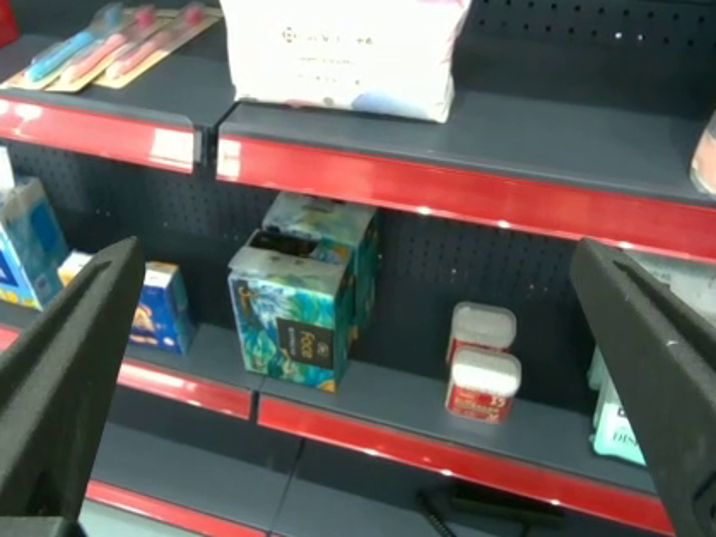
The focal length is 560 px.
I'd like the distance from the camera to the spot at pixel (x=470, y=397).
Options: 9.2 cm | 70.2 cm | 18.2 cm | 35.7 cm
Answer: 70.2 cm
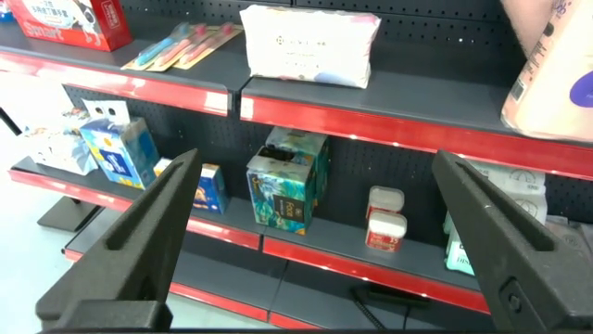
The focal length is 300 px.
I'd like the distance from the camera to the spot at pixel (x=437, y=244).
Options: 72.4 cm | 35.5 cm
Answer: 72.4 cm
